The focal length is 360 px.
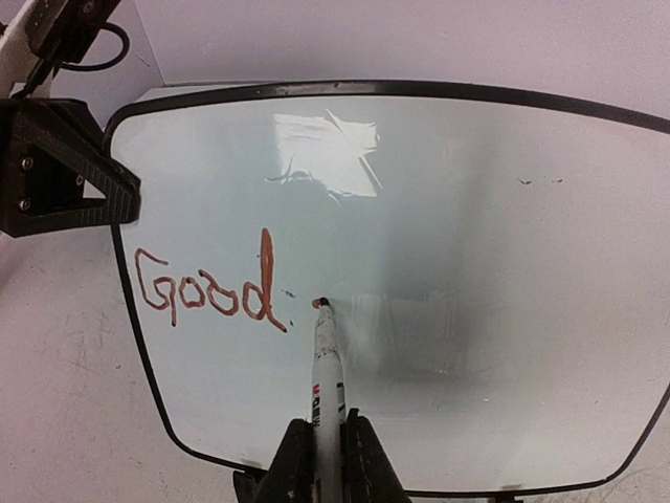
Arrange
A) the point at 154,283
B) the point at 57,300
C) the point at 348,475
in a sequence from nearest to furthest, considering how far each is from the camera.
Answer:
the point at 348,475 < the point at 154,283 < the point at 57,300

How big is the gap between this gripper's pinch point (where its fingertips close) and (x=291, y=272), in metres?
0.068

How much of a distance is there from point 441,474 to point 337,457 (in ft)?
0.418

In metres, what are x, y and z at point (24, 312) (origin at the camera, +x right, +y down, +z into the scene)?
(-0.368, 0.072, 0.329)

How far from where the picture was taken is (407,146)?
0.118m

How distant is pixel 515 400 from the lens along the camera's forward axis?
143 mm

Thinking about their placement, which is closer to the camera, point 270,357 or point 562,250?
point 562,250

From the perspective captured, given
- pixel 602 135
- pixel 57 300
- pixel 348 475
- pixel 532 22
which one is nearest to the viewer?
pixel 348 475

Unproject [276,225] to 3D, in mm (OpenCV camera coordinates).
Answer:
(-19, -11, 138)

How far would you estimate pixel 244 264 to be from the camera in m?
0.146

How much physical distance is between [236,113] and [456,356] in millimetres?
132

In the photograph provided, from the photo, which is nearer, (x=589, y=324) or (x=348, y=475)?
(x=348, y=475)

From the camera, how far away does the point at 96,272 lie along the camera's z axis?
354 mm

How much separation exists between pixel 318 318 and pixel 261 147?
0.228 ft

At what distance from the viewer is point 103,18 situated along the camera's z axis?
13.3cm

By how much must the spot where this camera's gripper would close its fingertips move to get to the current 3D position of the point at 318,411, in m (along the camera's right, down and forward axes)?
(-0.005, -0.006, 0.002)

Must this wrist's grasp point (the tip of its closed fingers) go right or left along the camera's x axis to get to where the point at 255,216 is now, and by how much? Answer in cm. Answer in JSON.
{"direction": "left", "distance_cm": 3.0}

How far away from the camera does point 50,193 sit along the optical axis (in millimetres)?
151

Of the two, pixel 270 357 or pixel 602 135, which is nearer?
pixel 602 135

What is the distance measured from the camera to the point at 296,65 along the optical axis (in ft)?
2.023

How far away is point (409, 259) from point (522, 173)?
5.3 cm

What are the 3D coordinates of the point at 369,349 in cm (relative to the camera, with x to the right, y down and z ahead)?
(1.8, 4.0, 14.8)

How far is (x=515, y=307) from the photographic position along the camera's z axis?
0.129 m

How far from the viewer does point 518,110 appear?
0.106m

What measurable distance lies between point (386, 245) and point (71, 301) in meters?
0.371

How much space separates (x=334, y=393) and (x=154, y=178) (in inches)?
4.46

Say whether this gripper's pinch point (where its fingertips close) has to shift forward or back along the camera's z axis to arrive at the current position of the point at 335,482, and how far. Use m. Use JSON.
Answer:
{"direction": "back", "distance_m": 0.021}
